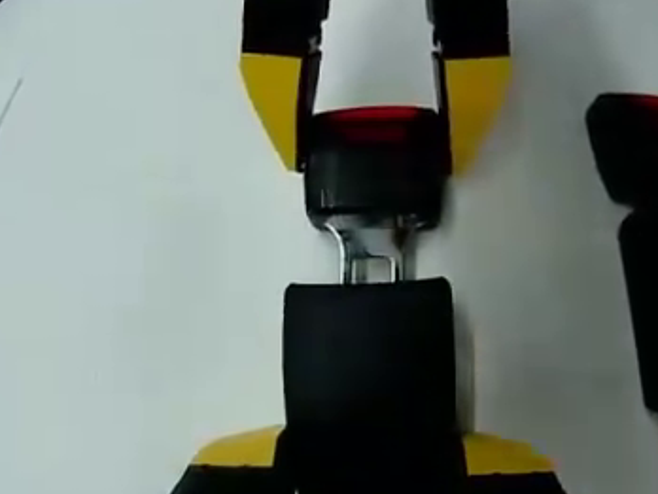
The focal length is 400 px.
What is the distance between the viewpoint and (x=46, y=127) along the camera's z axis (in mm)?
226

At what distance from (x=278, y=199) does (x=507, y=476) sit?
0.13 metres

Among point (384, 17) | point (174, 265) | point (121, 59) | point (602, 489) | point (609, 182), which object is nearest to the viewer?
point (602, 489)

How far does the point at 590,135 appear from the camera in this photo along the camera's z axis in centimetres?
13.2

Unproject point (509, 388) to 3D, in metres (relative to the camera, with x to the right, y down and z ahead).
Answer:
(0.058, 0.047, 0.116)

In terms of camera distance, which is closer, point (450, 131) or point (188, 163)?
point (450, 131)

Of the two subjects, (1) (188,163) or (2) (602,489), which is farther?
(1) (188,163)

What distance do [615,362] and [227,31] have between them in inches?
10.02

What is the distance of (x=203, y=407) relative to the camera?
5.37 inches

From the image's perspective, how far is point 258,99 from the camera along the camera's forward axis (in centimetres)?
12.6

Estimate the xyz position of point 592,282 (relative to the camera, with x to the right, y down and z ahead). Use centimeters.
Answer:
(9.4, 1.3, 12.0)

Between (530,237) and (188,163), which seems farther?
(188,163)

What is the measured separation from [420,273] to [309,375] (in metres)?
0.06

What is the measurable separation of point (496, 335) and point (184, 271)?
0.12 metres

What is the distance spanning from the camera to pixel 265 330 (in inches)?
5.57

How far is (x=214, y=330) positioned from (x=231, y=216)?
0.152 ft

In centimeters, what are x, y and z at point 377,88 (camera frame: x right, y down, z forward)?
(2.1, -7.1, 16.9)

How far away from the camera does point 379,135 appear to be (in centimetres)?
13.1

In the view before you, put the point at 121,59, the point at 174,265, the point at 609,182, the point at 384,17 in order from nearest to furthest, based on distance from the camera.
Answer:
1. the point at 609,182
2. the point at 174,265
3. the point at 384,17
4. the point at 121,59

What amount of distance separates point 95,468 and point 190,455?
5.5 cm

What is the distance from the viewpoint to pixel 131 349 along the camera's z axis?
15.1 cm

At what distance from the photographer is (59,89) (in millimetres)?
241

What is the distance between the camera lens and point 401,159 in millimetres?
129
